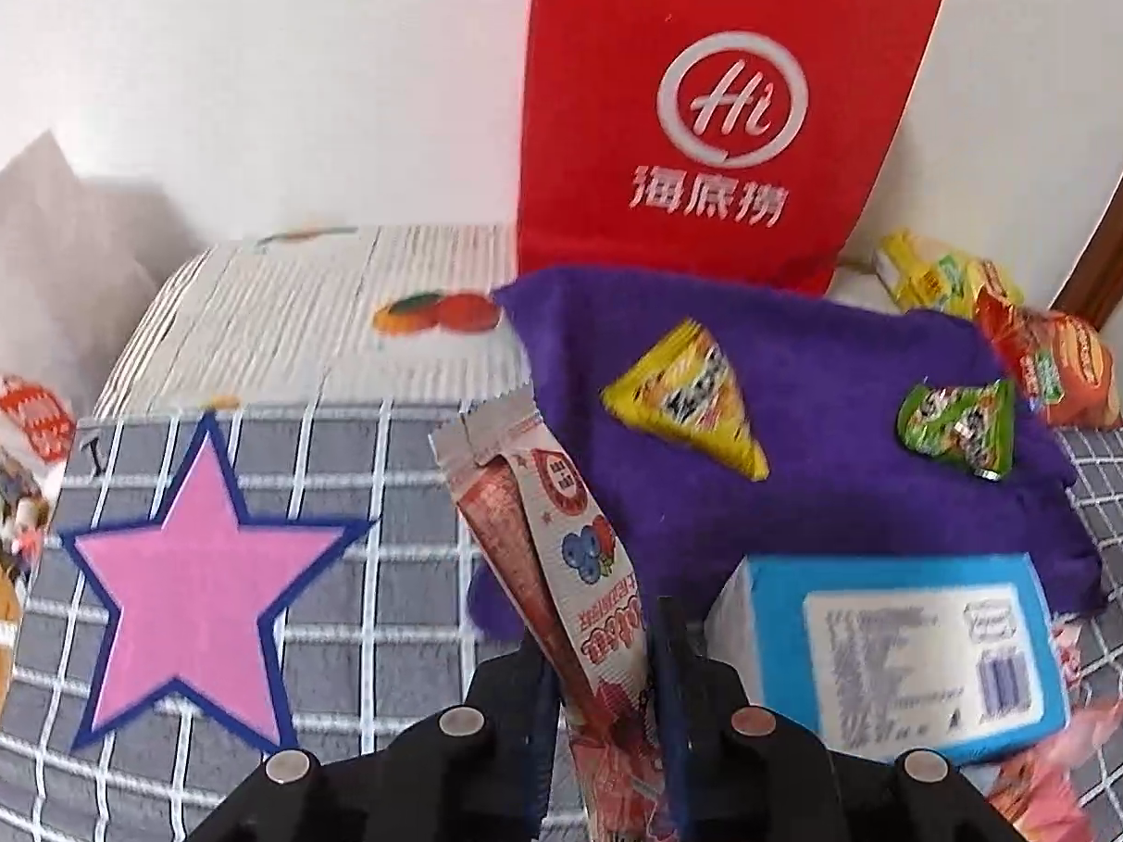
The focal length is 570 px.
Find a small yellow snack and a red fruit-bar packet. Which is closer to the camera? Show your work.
Small yellow snack: at (682, 395), depth ≈ 26.8 cm
Red fruit-bar packet: at (554, 550), depth ≈ 9.0 cm
Depths: 9.0 < 26.8
Answer: red fruit-bar packet
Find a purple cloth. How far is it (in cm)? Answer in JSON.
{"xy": [826, 374], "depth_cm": 35.1}
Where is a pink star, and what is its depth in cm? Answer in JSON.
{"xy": [193, 587], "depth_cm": 21.1}
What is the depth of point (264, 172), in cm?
34.6
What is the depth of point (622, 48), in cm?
23.1
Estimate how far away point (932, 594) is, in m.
0.196
